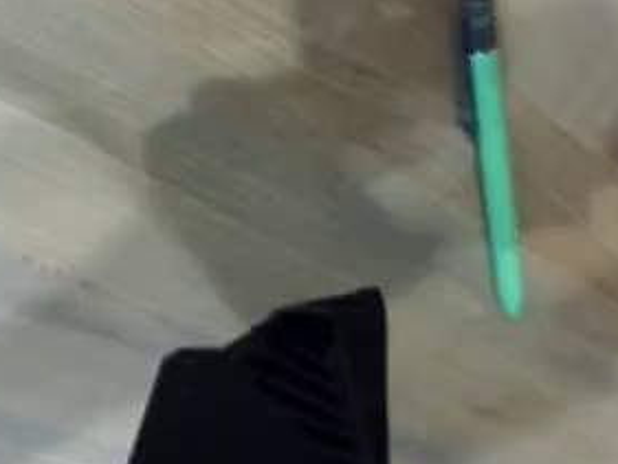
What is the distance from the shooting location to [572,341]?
344 mm

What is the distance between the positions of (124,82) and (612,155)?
182mm

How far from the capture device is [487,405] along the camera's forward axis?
0.352 m

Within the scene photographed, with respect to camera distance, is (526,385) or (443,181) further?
(526,385)

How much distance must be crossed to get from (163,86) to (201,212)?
46 mm

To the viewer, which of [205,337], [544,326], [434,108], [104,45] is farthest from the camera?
[544,326]

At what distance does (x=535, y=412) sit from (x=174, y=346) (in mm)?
169

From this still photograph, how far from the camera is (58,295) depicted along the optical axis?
28.7 centimetres

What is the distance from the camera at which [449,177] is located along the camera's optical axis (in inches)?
11.60

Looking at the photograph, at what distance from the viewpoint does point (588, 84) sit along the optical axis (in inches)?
11.36

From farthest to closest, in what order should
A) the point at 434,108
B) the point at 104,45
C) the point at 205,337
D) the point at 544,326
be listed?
the point at 544,326, the point at 205,337, the point at 434,108, the point at 104,45

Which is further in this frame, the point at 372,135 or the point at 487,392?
the point at 487,392

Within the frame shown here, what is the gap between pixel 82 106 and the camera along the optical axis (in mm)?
259

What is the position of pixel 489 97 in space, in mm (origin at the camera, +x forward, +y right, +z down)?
(273, 62, -46)

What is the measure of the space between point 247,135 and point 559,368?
180 millimetres

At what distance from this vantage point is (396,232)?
0.989 ft

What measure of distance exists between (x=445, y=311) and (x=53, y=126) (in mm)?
162

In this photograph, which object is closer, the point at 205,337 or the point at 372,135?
the point at 372,135

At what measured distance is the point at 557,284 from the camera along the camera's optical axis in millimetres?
328

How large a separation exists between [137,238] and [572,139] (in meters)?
0.164

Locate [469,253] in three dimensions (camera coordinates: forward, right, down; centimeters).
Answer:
(31.3, 6.4, 0.9)

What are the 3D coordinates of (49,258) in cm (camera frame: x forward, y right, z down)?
(28.0, -8.7, 0.9)

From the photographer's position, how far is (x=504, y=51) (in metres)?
0.277
